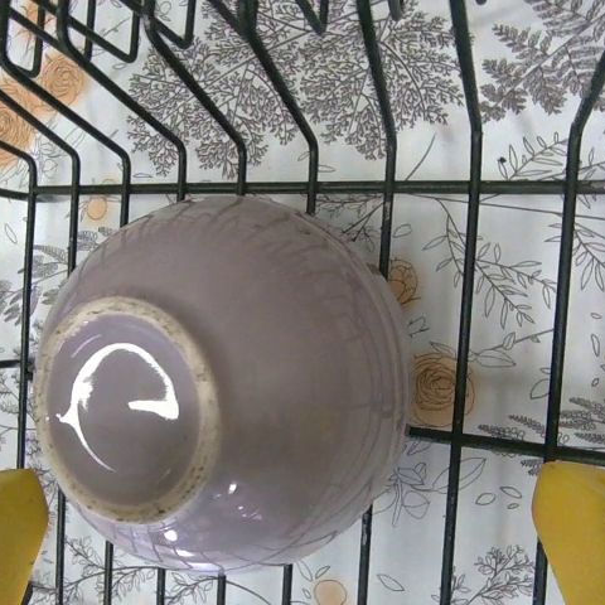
distance from fingertips to the lilac bowl at pixel 231,391? No need to be exact. 2 cm
